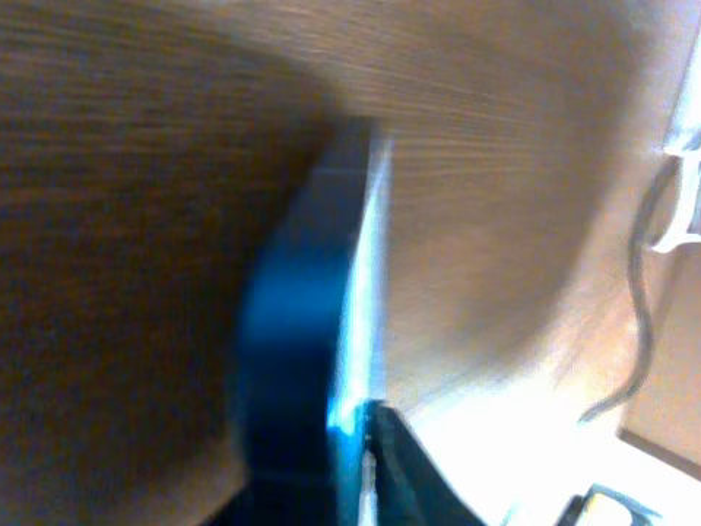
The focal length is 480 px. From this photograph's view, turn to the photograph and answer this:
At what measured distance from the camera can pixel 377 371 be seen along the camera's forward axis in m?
0.13

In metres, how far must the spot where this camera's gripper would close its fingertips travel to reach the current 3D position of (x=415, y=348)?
0.06

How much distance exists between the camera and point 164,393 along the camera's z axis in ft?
0.27

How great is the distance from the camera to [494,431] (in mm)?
235

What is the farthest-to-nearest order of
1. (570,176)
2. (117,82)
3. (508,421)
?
(508,421) → (570,176) → (117,82)

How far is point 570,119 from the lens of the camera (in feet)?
0.61

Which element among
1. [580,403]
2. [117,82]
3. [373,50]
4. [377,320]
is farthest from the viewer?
[580,403]

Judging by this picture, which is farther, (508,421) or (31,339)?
(508,421)

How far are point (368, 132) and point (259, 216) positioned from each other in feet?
0.10

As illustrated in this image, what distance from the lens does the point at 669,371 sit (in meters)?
0.77

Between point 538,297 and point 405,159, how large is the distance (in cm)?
14.0

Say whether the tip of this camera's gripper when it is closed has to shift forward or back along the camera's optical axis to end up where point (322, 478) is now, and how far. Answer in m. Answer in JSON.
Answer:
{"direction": "back", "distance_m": 0.033}

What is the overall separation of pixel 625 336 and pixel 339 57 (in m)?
0.50

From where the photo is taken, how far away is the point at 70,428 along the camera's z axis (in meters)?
0.07

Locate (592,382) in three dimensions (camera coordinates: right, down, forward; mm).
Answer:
(211, 104, 412)

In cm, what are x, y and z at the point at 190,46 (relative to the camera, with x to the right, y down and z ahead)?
(-2.3, -3.1, 6.7)

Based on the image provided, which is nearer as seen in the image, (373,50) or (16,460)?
(16,460)

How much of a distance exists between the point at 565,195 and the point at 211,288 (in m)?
0.18

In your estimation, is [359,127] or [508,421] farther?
[508,421]

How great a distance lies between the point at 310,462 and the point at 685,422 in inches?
36.18

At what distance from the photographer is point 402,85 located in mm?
104

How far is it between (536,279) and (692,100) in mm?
243

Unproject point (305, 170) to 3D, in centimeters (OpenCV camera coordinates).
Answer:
(-0.8, -1.8, 9.0)

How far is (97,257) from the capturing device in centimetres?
6.6

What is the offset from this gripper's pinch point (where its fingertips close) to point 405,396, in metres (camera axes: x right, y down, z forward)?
(0.019, 0.008, 0.055)

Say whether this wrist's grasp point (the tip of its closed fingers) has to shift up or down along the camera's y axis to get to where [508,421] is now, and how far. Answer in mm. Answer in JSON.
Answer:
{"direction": "down", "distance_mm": 50}

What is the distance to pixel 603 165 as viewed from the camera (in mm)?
240
